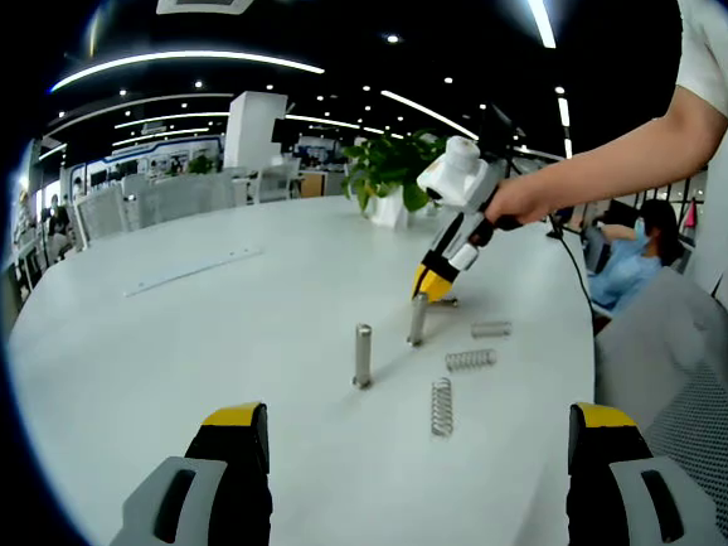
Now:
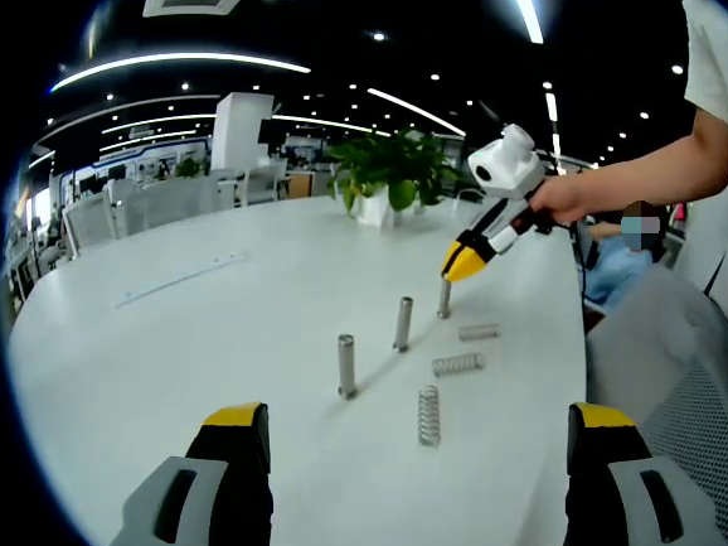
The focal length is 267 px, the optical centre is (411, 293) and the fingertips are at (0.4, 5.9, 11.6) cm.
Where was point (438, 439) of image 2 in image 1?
[450, 430]
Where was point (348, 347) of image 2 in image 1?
[365, 336]
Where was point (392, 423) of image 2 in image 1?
[404, 413]
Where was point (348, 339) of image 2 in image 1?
[365, 329]
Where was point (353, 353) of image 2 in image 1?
[370, 343]
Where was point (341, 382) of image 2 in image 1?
[357, 372]
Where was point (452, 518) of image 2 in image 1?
[460, 510]
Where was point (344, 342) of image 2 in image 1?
[362, 330]
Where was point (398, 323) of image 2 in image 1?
[413, 317]
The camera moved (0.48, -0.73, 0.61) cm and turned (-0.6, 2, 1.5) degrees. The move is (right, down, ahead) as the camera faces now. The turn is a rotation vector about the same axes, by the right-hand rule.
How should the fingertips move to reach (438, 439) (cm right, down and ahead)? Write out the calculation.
Match in image 1: (450, 430)
Lens distortion: too large to triangulate
Estimated depth ≈ 18.0 cm
Right of the camera ≈ 2.0 cm
Down from the camera ≈ 11.1 cm
Offset = (right, down, depth) - fingertips = (2.0, 11.1, 18.0) - (0.4, 5.9, 11.6) = (1.6, 5.2, 6.4) cm
Between the fingers? no
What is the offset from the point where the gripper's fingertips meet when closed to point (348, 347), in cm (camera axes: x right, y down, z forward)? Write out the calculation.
Match in image 1: (365, 336)
Lens distortion: too large to triangulate
Estimated depth ≈ 18.3 cm
Right of the camera ≈ -4.5 cm
Down from the camera ≈ 3.8 cm
Offset = (right, down, depth) - fingertips = (-4.5, 3.8, 18.3) - (0.4, 5.9, 11.6) = (-4.9, -2.1, 6.7) cm
Between the fingers? no
